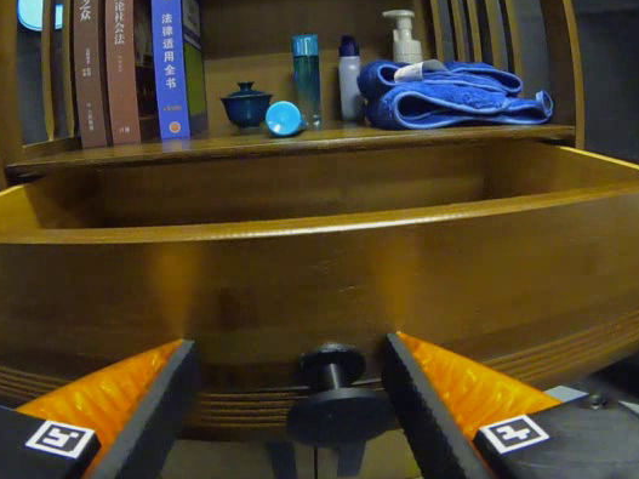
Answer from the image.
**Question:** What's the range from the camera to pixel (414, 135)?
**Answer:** 29.6 centimeters or so.

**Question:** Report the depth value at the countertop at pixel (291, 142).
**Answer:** It's 28.7 centimeters away.

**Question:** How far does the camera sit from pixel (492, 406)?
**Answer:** Approximately 9.8 centimeters.

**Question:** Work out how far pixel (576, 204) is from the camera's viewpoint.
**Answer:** The camera is 14.5 centimeters from pixel (576, 204).

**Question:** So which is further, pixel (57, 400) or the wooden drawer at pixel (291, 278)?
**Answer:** That's the wooden drawer at pixel (291, 278).

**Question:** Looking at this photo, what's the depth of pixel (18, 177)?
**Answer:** That's 26.8 centimeters.

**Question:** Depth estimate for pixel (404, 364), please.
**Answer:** Somewhere near 13.5 centimeters.

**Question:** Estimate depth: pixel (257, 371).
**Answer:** It's roughly 15.9 centimeters from the lens.

